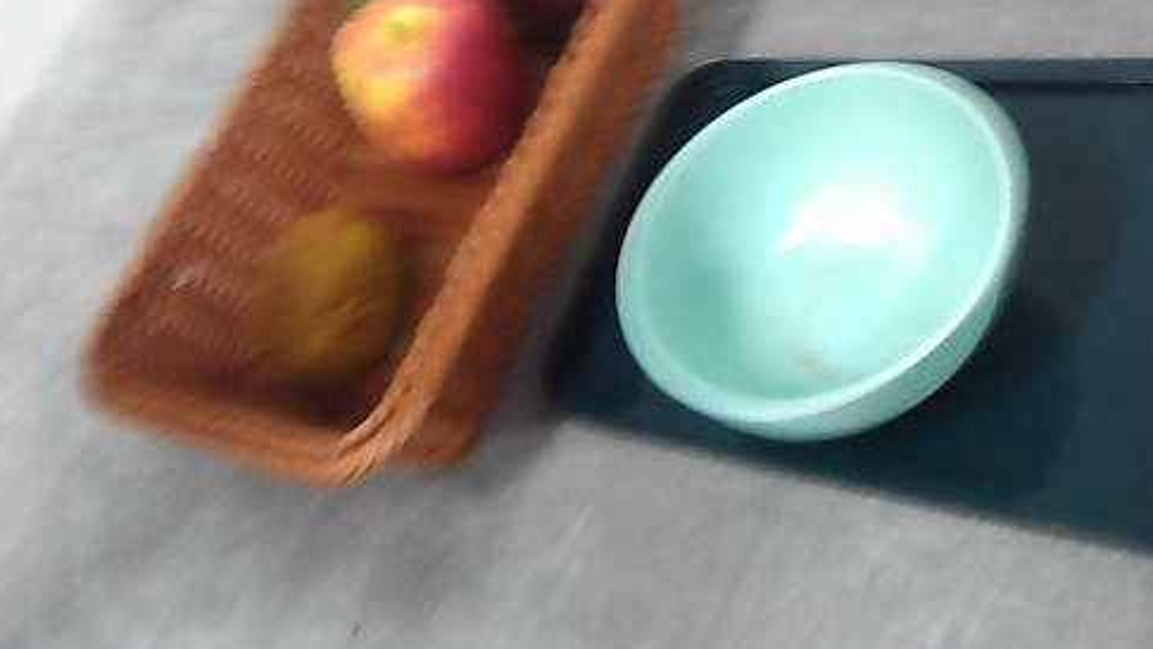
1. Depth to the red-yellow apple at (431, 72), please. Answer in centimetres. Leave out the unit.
41.8
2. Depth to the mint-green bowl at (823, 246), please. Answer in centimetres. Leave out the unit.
37.5
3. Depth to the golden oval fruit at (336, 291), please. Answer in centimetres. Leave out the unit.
42.8
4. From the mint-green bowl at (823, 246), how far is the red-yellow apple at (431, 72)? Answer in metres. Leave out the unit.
0.170
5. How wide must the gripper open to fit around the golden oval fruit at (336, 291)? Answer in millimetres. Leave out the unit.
65
